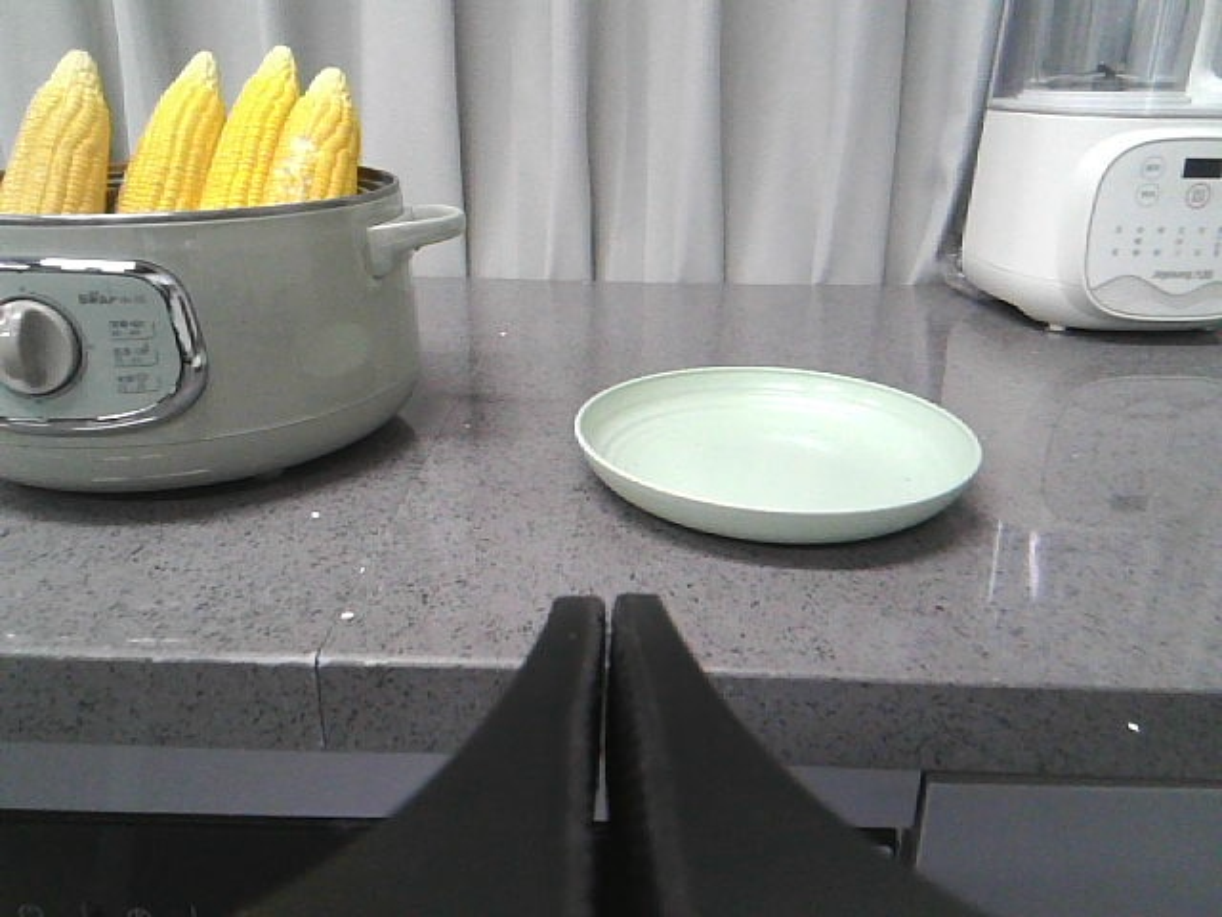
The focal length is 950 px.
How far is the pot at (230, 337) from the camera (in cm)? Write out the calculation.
Physical size ≈ 12.0 cm
Endpoints: (214, 210), (248, 474)
Apparent size = √((248 − 214)² + (474 − 210)²) = 266 px
Distance from the camera = focal length × physical size / apparent size = 950 × 12.0 / 266 = 42.9 cm
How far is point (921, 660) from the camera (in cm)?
34.4
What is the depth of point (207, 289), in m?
0.408
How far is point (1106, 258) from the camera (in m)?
0.701
